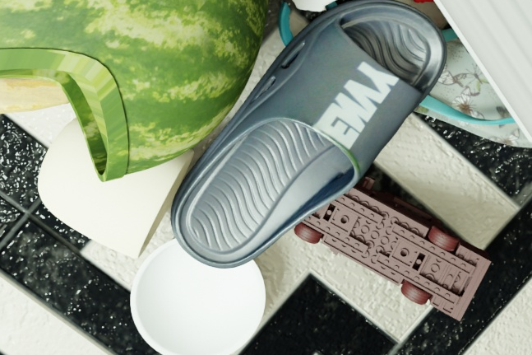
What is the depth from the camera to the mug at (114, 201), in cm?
59.4
